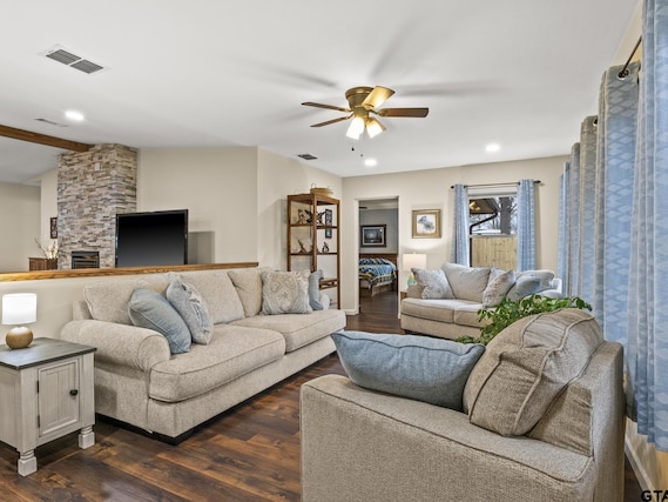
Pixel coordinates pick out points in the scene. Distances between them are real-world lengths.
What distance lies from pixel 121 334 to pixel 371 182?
17.2 feet

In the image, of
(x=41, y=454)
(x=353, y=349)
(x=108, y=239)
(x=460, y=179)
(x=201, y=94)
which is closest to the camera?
(x=353, y=349)

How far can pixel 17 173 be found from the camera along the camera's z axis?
6437 millimetres

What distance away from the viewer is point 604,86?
6.92 feet

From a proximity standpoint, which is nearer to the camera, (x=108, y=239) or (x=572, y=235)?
(x=572, y=235)

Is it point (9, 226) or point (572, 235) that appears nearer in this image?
point (572, 235)

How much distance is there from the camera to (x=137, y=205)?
5.21 m

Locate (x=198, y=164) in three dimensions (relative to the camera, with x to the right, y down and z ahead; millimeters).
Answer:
(-1799, -1156, 5001)

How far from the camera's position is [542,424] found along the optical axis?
3.54ft

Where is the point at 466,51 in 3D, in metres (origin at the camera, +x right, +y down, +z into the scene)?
(0.88, -1.33, 2.53)

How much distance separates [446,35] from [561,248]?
11.0 feet

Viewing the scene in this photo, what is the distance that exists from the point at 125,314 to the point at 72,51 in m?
1.81

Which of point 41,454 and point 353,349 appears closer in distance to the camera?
point 353,349

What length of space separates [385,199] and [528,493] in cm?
620

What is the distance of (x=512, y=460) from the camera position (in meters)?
0.99

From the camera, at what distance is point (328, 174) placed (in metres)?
6.68

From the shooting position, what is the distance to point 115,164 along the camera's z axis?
15.9 feet

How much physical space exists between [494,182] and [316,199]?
2.78 m

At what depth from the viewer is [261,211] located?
195 inches

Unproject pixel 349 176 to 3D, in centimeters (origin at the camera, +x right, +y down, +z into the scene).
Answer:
(28, -138, 707)

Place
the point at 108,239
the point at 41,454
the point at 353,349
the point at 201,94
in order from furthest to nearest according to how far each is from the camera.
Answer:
the point at 108,239 → the point at 201,94 → the point at 41,454 → the point at 353,349

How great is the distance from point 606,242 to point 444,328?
112 inches

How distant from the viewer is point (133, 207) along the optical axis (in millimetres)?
5175
